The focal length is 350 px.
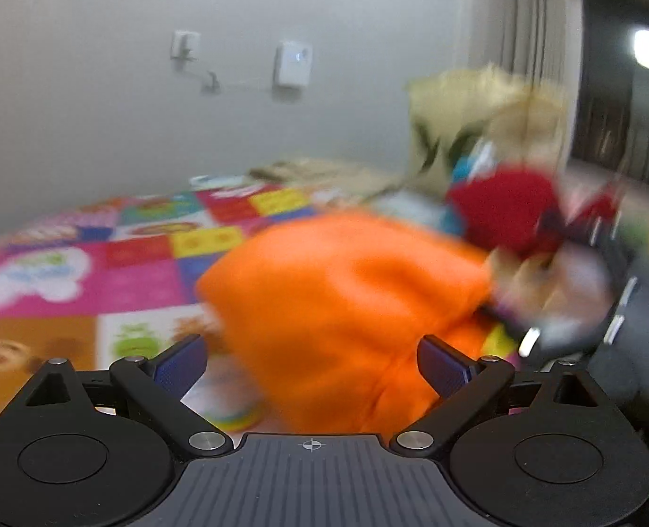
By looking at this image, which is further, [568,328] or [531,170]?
[531,170]

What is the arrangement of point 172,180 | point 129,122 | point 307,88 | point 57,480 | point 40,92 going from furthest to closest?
point 307,88, point 172,180, point 129,122, point 40,92, point 57,480

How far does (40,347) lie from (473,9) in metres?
2.223

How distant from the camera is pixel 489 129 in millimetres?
740

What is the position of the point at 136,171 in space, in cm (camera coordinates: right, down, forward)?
(-54.1, -26.0, 89.8)

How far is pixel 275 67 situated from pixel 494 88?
2.251 ft

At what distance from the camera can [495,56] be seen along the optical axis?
5.679 feet

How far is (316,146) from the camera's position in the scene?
1.259 meters

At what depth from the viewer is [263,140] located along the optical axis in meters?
1.122

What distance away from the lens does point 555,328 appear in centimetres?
17.1

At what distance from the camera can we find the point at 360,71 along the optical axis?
1.227 m

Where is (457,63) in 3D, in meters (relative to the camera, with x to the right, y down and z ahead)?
(0.702, -1.023, 1.544)

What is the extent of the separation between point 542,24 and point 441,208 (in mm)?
2096

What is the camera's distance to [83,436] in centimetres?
5.3

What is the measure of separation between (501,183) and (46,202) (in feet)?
3.653

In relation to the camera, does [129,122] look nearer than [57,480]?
No

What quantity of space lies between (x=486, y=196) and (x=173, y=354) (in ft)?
2.051

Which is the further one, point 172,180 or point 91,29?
point 172,180

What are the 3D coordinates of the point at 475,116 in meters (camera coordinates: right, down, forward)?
(0.381, -0.361, 0.778)

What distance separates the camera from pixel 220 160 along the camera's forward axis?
1.056 metres

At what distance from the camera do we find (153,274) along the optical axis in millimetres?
372

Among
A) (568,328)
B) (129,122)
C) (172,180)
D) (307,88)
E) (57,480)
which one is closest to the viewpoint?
(57,480)

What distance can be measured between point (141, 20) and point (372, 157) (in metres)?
1.032
